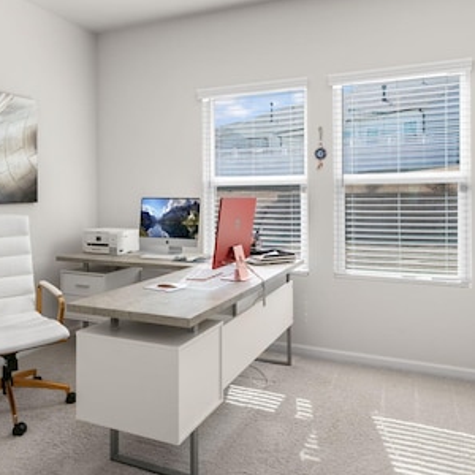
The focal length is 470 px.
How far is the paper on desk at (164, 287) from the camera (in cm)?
238.7
